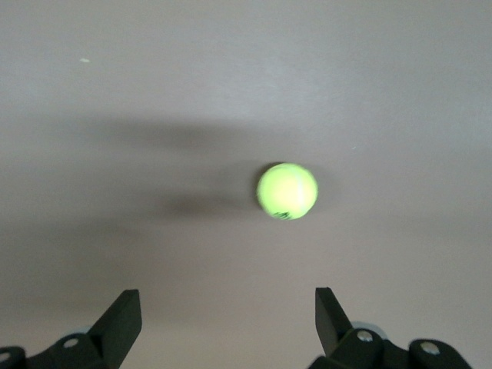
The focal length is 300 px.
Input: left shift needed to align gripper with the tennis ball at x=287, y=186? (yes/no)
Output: no
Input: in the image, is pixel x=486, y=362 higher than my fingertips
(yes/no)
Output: no
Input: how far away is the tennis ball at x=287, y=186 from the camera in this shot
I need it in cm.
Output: around 33.3 cm
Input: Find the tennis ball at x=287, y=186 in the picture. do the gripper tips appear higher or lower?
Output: lower
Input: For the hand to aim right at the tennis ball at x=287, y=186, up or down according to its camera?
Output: up
